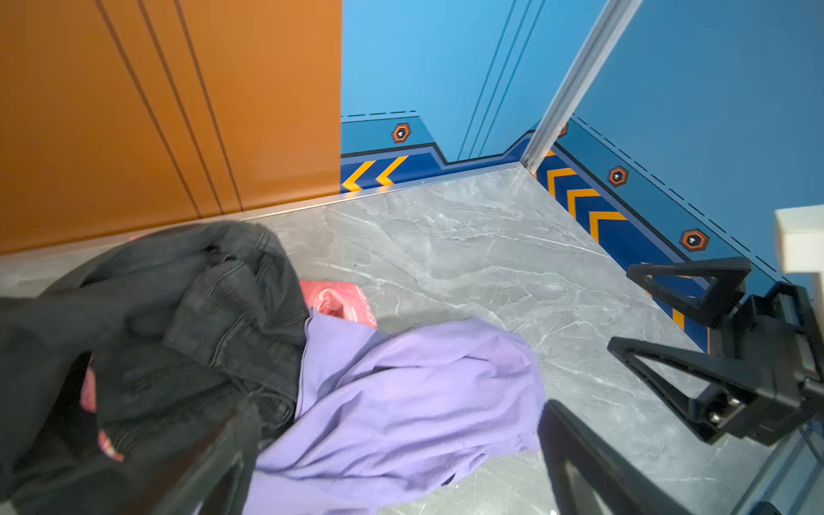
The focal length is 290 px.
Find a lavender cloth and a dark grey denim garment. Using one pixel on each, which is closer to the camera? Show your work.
Lavender cloth: at (422, 401), depth: about 37.2 cm
Dark grey denim garment: at (184, 308), depth: about 27.7 cm
Compare the depths: 27.7 < 37.2
Closer: dark grey denim garment
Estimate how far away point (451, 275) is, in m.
0.565
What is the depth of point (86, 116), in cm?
37.6
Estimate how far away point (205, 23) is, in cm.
36.3
